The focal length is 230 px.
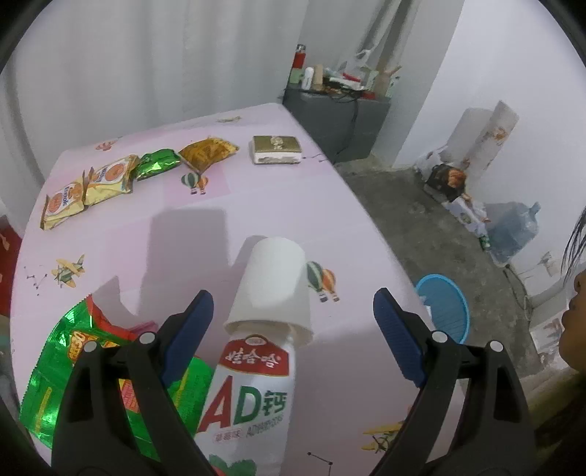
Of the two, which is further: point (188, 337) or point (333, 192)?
point (333, 192)

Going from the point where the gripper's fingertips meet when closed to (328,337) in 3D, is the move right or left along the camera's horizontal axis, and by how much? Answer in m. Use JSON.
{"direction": "right", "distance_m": 0.034}

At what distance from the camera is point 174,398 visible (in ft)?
0.420

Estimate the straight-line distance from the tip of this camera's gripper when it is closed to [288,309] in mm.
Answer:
24

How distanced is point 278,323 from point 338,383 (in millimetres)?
95

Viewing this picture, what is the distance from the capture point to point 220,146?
0.305m

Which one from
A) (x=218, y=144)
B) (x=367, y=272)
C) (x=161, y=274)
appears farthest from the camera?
(x=218, y=144)

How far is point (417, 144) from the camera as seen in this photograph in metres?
1.188

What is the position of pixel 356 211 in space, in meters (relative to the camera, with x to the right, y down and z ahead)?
(0.089, -0.032, 0.314)

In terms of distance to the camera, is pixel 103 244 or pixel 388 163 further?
pixel 388 163

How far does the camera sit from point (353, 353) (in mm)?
192

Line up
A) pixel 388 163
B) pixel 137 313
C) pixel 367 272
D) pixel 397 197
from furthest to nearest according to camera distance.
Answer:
pixel 388 163
pixel 397 197
pixel 367 272
pixel 137 313

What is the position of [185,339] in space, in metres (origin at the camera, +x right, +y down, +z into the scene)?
(-0.044, 0.043, 0.076)

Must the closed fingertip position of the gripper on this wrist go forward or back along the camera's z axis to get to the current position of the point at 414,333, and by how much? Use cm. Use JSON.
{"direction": "back", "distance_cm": 6.0}

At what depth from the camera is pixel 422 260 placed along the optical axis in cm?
89.3

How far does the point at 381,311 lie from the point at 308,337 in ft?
0.245

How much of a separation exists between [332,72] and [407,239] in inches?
35.25

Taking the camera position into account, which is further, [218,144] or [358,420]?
[218,144]

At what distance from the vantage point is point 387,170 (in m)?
1.270

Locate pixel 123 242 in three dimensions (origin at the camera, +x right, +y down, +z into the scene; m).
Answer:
(-0.205, 0.011, 0.214)

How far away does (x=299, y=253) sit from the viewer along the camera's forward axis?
200 millimetres

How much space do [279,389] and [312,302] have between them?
0.351ft

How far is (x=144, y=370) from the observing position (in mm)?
50

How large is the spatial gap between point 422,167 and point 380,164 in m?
0.333

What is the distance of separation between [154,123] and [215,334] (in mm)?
827

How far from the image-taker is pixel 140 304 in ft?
0.592

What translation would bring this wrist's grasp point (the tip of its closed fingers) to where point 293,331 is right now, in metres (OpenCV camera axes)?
(0.000, 0.036, 0.020)
